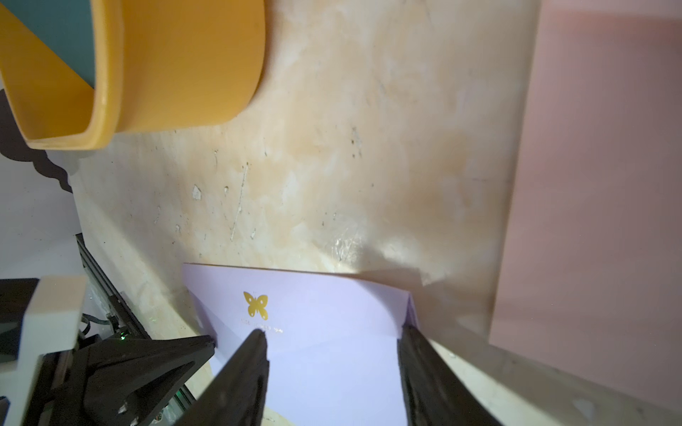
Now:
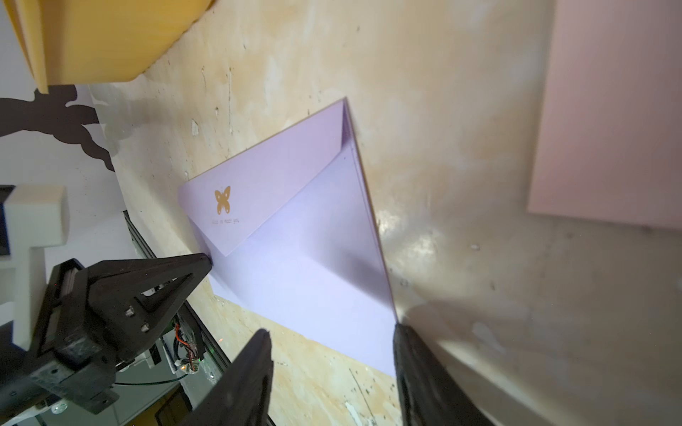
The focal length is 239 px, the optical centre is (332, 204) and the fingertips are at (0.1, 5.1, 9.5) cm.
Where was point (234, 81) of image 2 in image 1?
[251, 175]
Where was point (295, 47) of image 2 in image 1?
[316, 174]
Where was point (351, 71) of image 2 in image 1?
[364, 210]
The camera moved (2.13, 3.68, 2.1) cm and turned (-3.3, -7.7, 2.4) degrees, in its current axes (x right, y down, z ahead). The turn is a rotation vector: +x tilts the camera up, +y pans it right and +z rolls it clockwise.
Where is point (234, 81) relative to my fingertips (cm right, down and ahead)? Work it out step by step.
Match in image 1: (251, 175)
Lens distortion: small, but non-square pixels can throw off triangulation
Depth by eye ≈ 12.6 cm
Right of the camera ≈ -5.2 cm
Down from the camera ≈ -6.0 cm
From the fingertips = (right, down, depth) - fingertips = (-5.2, -6.0, 12.6) - (0.1, 5.1, 9.5) = (-5.3, -11.1, 3.1) cm
Is that point where the fingertips would close? no
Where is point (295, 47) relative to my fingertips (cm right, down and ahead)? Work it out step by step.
Match in image 1: (316, 174)
Lens distortion: small
With the camera's turn undone = (316, 174) rotated by (3.3, 7.7, -2.4) degrees = (347, 160)
Parallax in y = 160 - 47 = 113 px
Pixels from centre = 160 - 204 = -44 px
Depth = (focal length · move down - pixels from centre · move ahead) / parallax = (239 · 3.68 - (-44) · 2.1) / 113 = (879.52 - (-92.4)) / 113 = 971.92 / 113 = 8.6 cm
Right of the camera ≈ -1.3 cm
Down from the camera ≈ -5.3 cm
From the fingertips = (right, down, depth) - fingertips = (-1.3, -5.3, 8.6) - (0.1, 5.1, 9.5) = (-1.4, -10.4, -0.9) cm
Is that point where the fingertips would close? no
